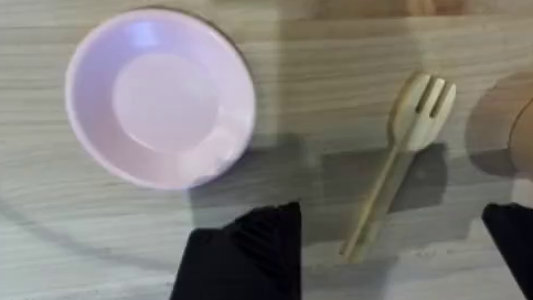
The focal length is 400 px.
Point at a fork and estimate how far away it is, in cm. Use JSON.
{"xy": [400, 158], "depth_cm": 21.8}
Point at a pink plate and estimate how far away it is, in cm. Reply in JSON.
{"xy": [161, 97], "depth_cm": 18.1}
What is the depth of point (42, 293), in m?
0.218
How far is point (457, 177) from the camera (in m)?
0.230
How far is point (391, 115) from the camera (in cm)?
20.7
